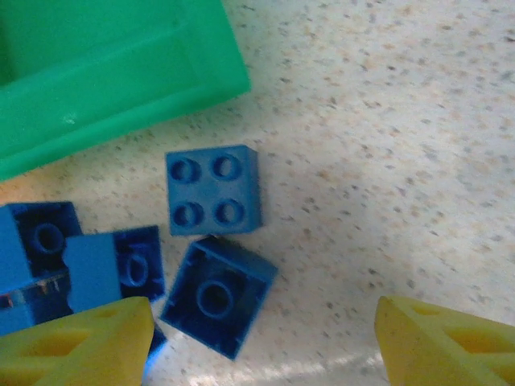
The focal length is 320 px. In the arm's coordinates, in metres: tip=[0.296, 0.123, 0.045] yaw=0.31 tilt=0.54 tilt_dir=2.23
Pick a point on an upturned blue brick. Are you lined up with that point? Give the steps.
Upturned blue brick: at (218, 293)
Going straight down, the gripper lands at: (280, 284)
Gap right in the picture ≈ -0.021 m
Gap up in the picture ≈ -0.002 m
Picture right, in the arm's axes = (cos(yaw), sin(yaw)) = (cos(0.31), sin(0.31)) = (0.952, 0.305)
Picture up, in the arm's axes = (-sin(yaw), cos(yaw)) = (-0.305, 0.952)
Move = gap right × picture right + gap up × picture up = -0.021 × (0.952, 0.305) + (-0.002) × (-0.305, 0.952) = (-0.019, -0.008) m
New position = tip + move = (0.296, 0.123) + (-0.019, -0.008) = (0.277, 0.115) m
Length of the move = √((-0.019)² + (-0.008)²) = 0.021 m
Lined up (within 0.02 m)? 0.021 ≥ 0.02, so no
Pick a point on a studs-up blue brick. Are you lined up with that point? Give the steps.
Studs-up blue brick: at (213, 190)
Going straight down, the gripper lands at: (280, 284)
Gap right in the picture ≈ -0.021 m
Gap up in the picture ≈ 0.037 m
Picture right, in the arm's axes = (cos(yaw), sin(yaw)) = (cos(0.31), sin(0.31)) = (0.952, 0.305)
Picture up, in the arm's axes = (-sin(yaw), cos(yaw)) = (-0.305, 0.952)
Move = gap right × picture right + gap up × picture up = -0.021 × (0.952, 0.305) + 0.037 × (-0.305, 0.952) = (-0.031, 0.029) m
New position = tip + move = (0.296, 0.123) + (-0.031, 0.029) = (0.265, 0.152) m
Length of the move = √((-0.031)² + 0.029²) = 0.042 m
Lined up (within 0.02 m)? 0.042 ≥ 0.02, so no
